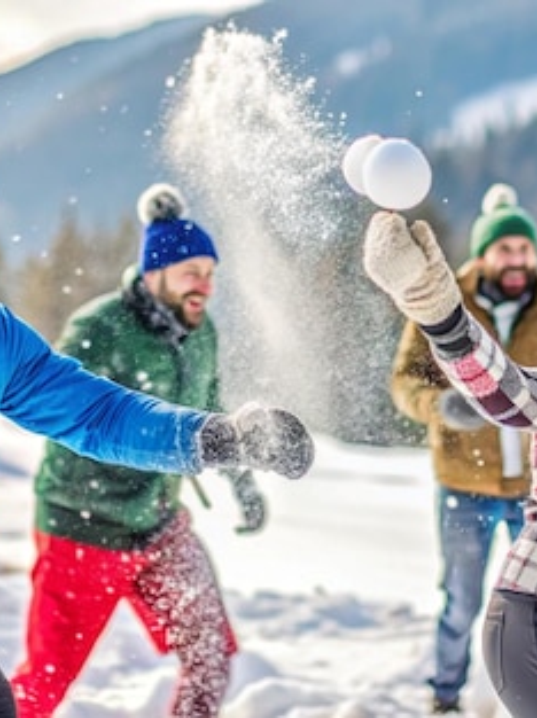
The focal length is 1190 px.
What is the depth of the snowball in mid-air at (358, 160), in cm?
285.7
